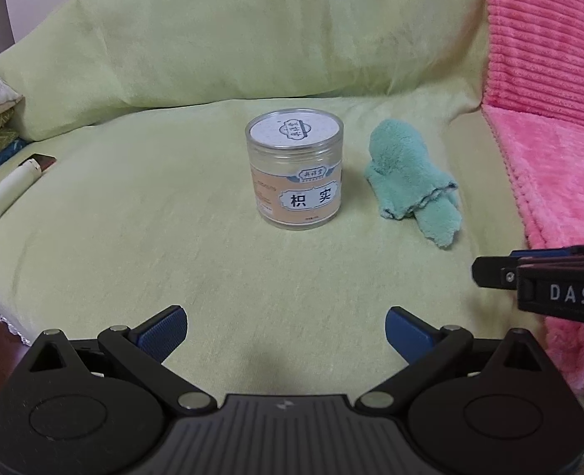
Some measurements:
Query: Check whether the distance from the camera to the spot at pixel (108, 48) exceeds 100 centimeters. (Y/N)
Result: N
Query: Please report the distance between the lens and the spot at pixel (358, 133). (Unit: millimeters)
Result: 422 millimeters
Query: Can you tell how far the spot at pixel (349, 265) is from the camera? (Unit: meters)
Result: 0.250 meters
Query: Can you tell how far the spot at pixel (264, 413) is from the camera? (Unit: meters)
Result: 0.058 meters
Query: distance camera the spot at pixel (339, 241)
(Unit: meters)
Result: 0.271 meters
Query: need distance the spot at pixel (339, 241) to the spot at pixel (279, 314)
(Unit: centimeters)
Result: 8.7 centimeters
